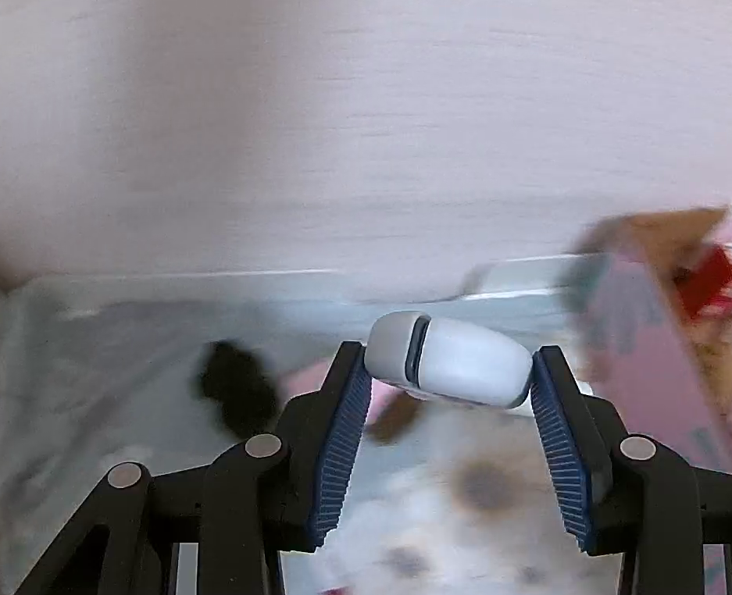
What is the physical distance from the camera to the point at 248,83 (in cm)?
23.1

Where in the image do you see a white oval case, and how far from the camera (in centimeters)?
(448,359), 10.0 centimeters

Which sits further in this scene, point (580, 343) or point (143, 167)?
point (580, 343)

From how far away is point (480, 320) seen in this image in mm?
357

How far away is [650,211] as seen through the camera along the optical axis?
13.23 inches

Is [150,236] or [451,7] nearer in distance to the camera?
[451,7]

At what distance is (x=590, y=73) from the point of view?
0.767 feet

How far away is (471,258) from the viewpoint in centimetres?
36.4

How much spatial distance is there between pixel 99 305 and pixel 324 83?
0.26 m

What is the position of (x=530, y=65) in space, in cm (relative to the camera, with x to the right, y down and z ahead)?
(8.7, -12.7, 23.0)

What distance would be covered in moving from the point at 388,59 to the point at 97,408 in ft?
1.01

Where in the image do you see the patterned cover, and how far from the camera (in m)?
[421,539], 0.272 m

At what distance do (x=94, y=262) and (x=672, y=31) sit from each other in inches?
16.82

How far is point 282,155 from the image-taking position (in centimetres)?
27.3

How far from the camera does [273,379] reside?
0.33 metres

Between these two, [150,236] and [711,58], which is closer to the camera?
[711,58]

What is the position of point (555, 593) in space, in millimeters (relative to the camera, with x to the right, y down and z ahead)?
(109, 192, 247)

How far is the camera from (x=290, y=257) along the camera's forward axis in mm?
345

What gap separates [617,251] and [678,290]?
98 millimetres

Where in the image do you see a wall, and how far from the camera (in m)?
(374, 31), 0.213 m
